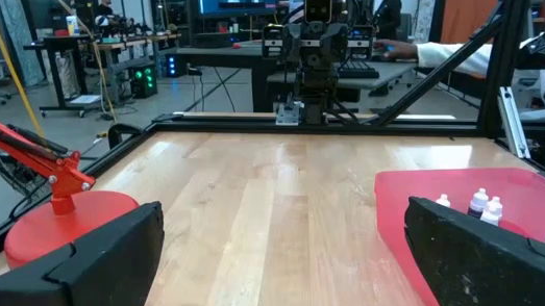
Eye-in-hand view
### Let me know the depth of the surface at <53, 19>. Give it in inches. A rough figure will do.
About 148 inches

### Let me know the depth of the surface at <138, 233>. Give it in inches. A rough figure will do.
About 3 inches

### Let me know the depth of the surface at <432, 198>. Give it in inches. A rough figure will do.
About 18 inches

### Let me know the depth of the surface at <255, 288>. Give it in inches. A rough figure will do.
About 13 inches

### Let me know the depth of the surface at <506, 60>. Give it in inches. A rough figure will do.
About 28 inches

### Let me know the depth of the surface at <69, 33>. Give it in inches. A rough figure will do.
About 145 inches

